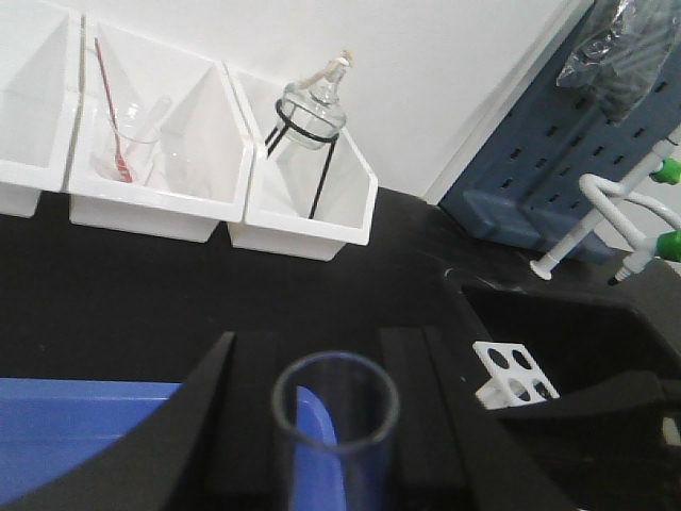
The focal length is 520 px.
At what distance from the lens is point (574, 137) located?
89.3cm

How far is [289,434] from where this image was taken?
83 millimetres

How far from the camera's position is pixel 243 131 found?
52.2 centimetres

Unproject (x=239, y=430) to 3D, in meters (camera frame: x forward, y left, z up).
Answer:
(0.084, 0.014, -0.031)

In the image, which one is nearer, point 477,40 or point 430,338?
point 430,338

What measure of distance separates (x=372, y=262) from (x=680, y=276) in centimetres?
107.2

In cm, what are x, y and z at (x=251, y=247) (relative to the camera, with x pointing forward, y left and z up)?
(57.4, 8.4, -1.5)

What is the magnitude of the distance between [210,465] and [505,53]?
0.798 meters

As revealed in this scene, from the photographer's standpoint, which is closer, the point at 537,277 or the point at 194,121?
the point at 194,121

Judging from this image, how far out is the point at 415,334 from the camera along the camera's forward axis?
11.0 cm

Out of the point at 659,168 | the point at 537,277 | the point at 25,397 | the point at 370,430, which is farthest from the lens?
the point at 537,277

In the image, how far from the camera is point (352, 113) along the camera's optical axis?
2.477 feet

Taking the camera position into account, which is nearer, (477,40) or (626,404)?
(626,404)

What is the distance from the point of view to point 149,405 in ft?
1.160

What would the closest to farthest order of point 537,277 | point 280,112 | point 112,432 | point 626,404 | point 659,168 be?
1. point 626,404
2. point 112,432
3. point 280,112
4. point 659,168
5. point 537,277

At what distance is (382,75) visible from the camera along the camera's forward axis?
72.5cm

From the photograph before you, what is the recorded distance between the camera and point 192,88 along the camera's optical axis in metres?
0.629

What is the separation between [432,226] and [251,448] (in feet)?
2.602

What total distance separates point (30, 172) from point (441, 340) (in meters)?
0.463

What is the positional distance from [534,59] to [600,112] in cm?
18.0

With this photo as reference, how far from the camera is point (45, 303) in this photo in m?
0.406

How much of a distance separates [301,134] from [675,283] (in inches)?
44.87

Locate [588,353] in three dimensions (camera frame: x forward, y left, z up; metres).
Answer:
(0.991, -0.488, -0.225)
